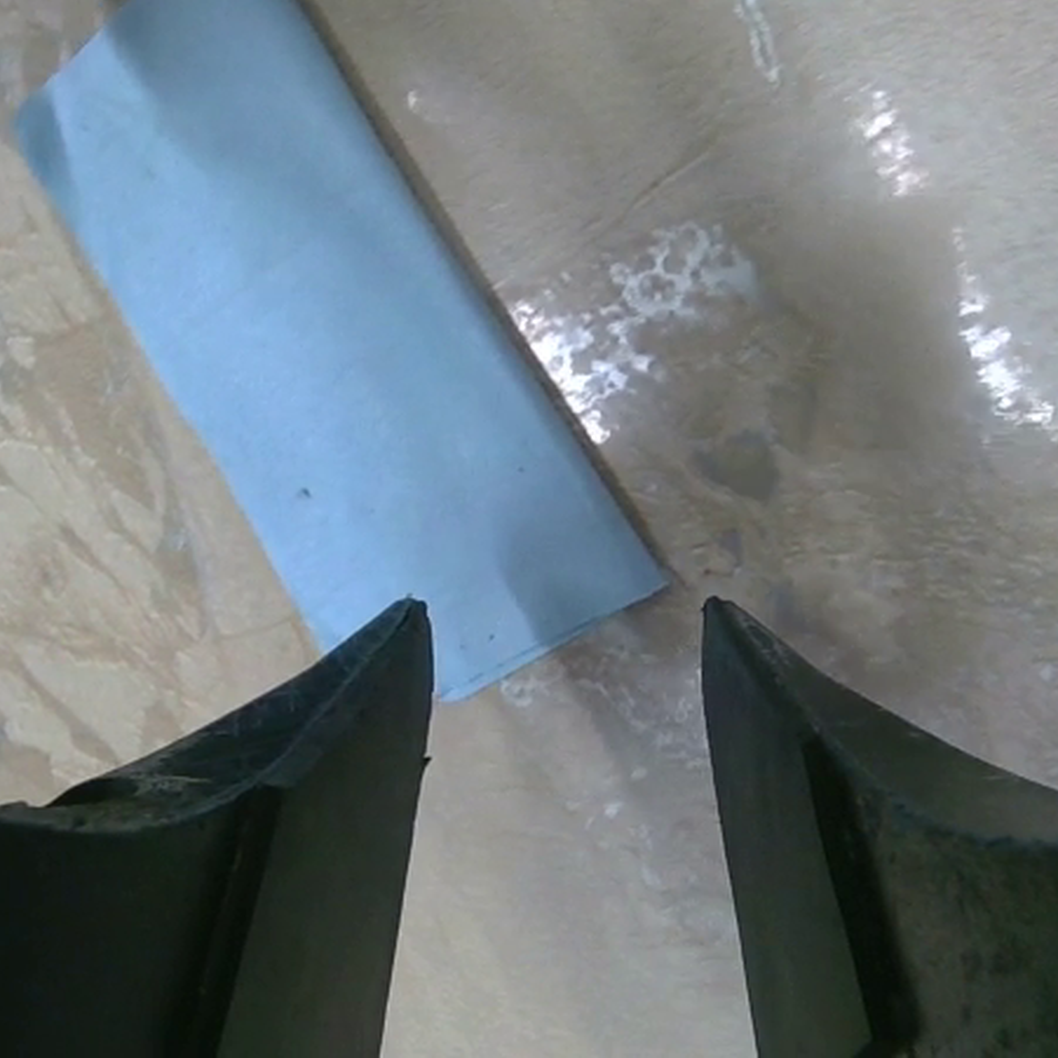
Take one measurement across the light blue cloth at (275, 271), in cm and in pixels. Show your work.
Actual size: about 14.6 cm
Edges: (112, 17), (526, 662)
Size in pixels = sqrt((526 - 112)^2 + (662 - 17)^2) = 766 px
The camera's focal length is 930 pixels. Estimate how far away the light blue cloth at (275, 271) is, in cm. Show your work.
Depth = focal length * actual size / size in pixels = 930 * 14.6 / 766 = 17.7 cm
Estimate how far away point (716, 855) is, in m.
0.180
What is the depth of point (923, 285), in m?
0.146
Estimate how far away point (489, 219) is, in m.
0.163
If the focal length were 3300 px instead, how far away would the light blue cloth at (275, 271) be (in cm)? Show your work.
Depth = focal length * actual size / size in pixels = 3300 * 14.6 / 766 = 62.9 cm
